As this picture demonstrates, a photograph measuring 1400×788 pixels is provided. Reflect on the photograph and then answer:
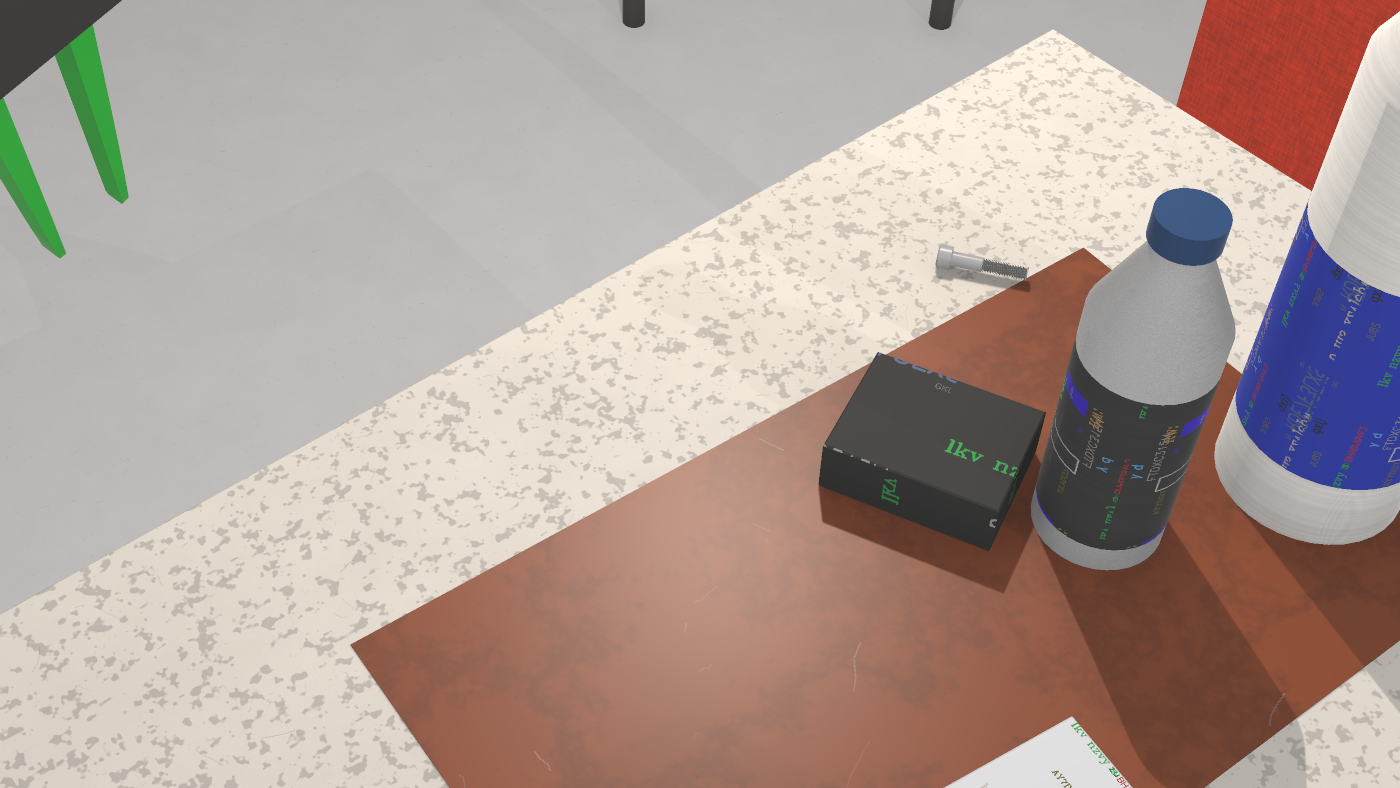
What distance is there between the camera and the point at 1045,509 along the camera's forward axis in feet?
2.516

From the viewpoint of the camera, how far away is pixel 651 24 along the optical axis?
2101 mm

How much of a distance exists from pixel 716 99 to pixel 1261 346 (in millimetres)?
1317

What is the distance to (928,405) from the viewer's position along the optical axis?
79.2cm

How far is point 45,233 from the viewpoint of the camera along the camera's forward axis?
0.597m

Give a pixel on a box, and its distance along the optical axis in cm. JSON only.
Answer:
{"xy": [931, 450], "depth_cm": 77.4}

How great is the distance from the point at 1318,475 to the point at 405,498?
0.410 m

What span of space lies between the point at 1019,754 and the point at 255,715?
1.064ft

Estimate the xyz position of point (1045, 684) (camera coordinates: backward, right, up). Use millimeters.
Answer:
(-727, 147, -124)

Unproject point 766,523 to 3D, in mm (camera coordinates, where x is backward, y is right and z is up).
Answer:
(-782, 31, -59)

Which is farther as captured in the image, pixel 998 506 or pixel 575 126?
pixel 575 126

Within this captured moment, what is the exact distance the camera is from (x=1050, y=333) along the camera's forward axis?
34.16 inches

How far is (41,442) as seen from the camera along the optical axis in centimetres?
163.0

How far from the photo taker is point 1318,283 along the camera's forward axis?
694 millimetres

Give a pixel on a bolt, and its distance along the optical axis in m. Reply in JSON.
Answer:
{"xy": [976, 263], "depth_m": 0.888}

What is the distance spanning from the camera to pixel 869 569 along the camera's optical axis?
0.766 m

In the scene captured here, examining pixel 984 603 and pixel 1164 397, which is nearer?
pixel 1164 397

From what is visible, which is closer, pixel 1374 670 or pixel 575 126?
pixel 1374 670

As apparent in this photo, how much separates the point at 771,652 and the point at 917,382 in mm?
153
